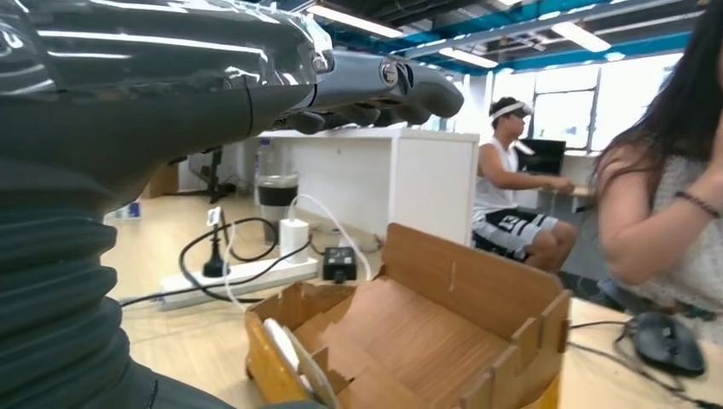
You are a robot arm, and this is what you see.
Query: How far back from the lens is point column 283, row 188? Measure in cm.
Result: 69.2 cm
